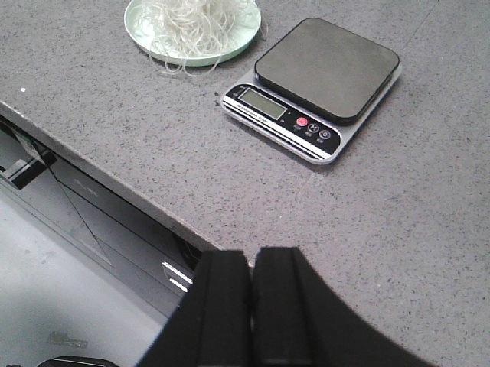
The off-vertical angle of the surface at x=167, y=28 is 9°.
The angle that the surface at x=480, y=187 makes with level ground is 0°.
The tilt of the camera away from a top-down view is 33°.
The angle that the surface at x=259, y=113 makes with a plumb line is 86°.
